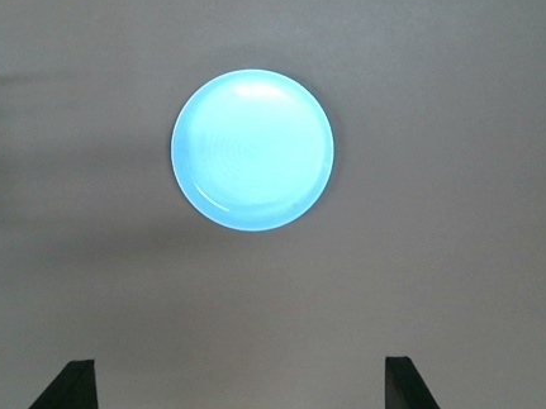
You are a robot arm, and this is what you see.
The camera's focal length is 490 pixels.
true width of the plate (mm) ... 186
depth of the plate (mm) ... 569
